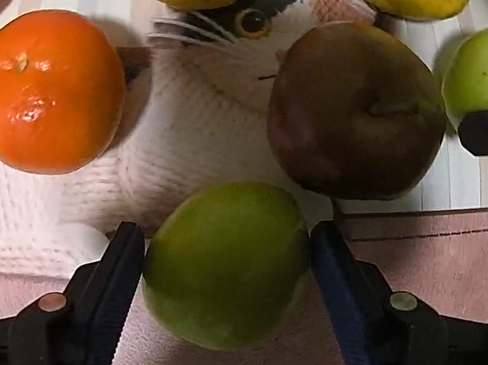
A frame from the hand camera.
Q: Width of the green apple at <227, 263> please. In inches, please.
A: Looks like 1.8 inches.
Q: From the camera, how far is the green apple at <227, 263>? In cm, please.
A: Maybe 9.7 centimeters.
